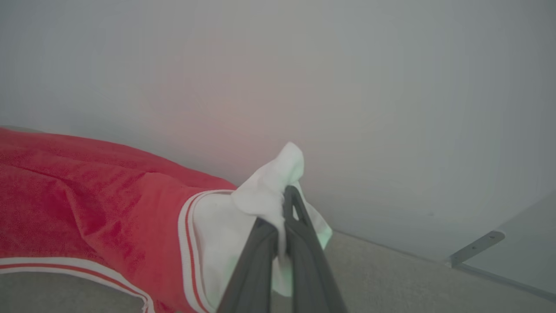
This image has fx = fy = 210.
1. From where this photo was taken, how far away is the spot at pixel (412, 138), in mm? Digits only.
283
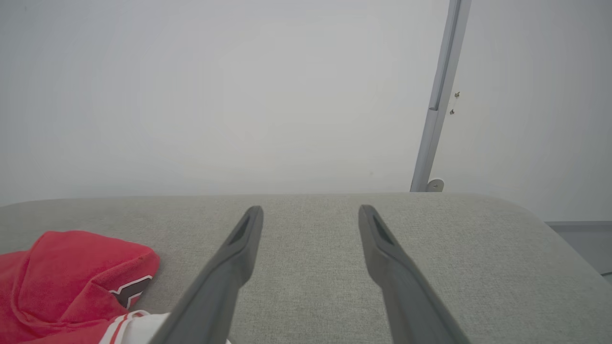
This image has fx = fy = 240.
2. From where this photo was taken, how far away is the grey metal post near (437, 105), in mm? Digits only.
534
